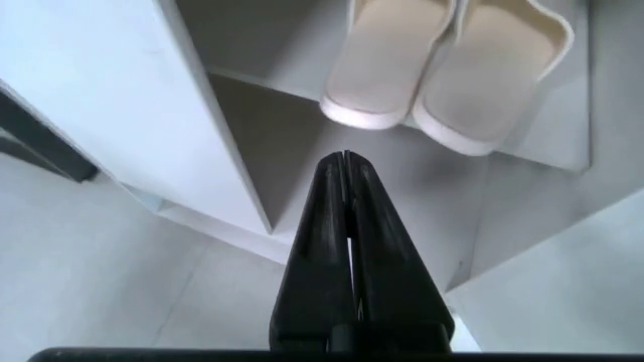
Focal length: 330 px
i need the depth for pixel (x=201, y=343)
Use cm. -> Approximately 41.0cm
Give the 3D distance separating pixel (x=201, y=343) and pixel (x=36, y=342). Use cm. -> Approximately 20.2cm
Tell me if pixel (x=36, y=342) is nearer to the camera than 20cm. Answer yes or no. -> No
